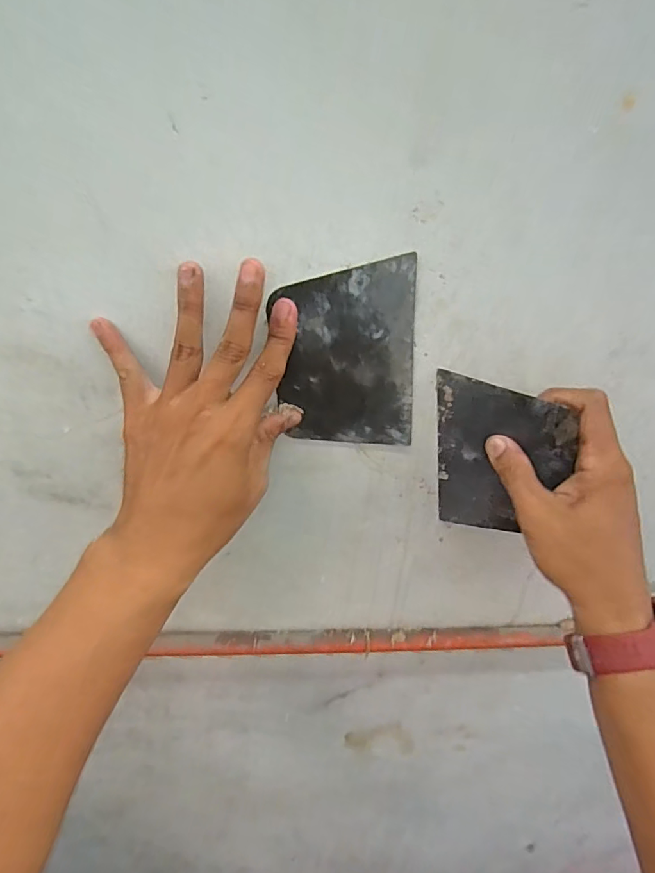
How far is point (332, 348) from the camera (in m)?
0.349
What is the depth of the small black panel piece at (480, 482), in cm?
37.6
